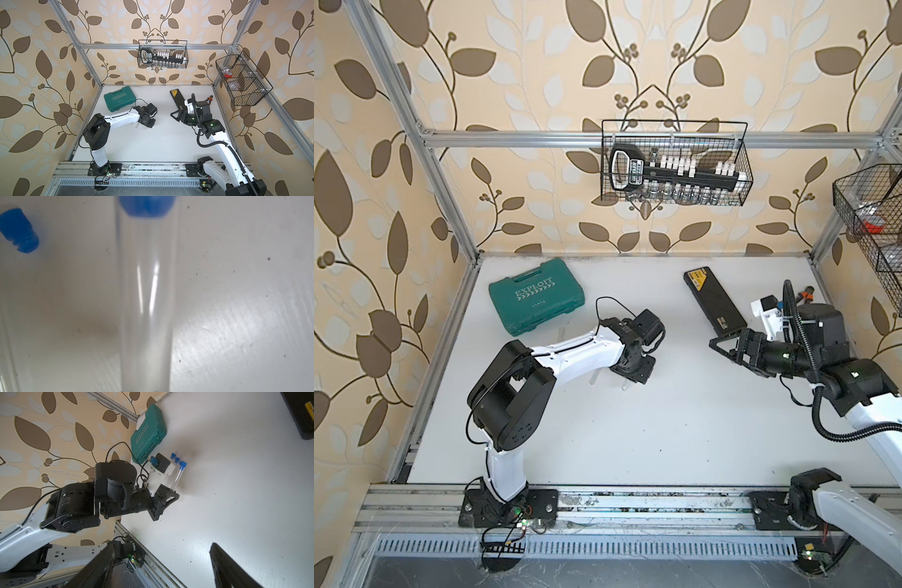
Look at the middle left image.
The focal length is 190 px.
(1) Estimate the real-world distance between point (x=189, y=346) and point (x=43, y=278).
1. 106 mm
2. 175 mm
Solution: 1
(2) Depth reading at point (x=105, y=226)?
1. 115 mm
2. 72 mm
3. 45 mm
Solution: 1
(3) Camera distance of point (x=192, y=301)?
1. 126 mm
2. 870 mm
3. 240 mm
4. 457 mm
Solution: 1
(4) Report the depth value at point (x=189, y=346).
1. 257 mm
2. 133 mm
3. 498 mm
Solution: 2
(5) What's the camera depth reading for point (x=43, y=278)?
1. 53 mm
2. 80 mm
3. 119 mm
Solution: 3
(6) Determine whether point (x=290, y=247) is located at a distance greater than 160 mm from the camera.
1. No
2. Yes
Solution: 1
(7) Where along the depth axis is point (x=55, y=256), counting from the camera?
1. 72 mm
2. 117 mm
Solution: 2
